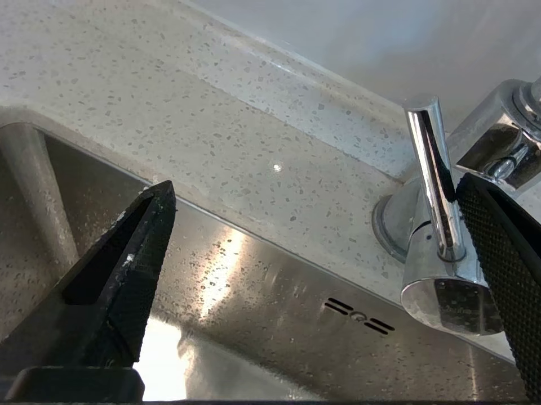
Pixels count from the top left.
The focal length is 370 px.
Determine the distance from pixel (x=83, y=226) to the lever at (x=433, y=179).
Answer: roughly 26.9 centimetres
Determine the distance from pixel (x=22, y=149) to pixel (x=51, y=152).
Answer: roughly 1.6 centimetres
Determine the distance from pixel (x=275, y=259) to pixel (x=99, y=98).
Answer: roughly 15.2 centimetres
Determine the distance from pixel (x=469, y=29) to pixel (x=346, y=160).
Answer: roughly 11.1 centimetres
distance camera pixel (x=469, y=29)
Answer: roughly 20.2 centimetres
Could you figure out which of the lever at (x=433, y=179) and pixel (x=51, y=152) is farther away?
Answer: pixel (x=51, y=152)
